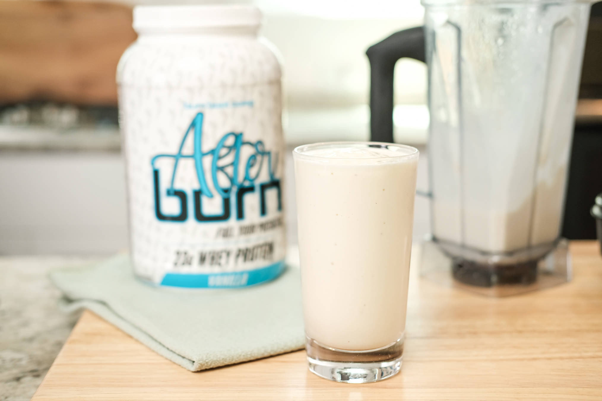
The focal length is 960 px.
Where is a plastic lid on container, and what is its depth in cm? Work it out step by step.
Position in the image: (195, 17)
Edges: (134, 18), (260, 16)
Span in pixels = sqrt((260 - 134)**2 + (18 - 16)**2) = 126 px
True span ~ 10.8 cm
Distance = focal length * true span / span in pixels = 960 * 10.8 / 126 = 82.3 cm
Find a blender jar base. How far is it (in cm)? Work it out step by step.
Position in the image: (496, 271)
Edges: (420, 269), (569, 272)
Span in pixels = sqrt((569 - 420)**2 + (272 - 269)**2) = 149 px
True span ~ 13.2 cm
Distance = focal length * true span / span in pixels = 960 * 13.2 / 149 = 85.0 cm
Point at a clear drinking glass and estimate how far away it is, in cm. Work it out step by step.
Position in the image: (354, 255)
Edges: (354, 143), (354, 382)
Span in pixels = 382 - 143 = 239 px
True span ~ 16.7 cm
Distance = focal length * true span / span in pixels = 960 * 16.7 / 239 = 67.1 cm
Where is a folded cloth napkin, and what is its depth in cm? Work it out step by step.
Position in the image: (191, 314)
Edges: (56, 285), (302, 332)
Span in pixels = sqrt((302 - 56)**2 + (332 - 285)**2) = 250 px
True span ~ 20.4 cm
Distance = focal length * true span / span in pixels = 960 * 20.4 / 250 = 78.3 cm
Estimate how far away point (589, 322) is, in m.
0.766
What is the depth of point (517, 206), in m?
0.824
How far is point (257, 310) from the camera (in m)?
0.794
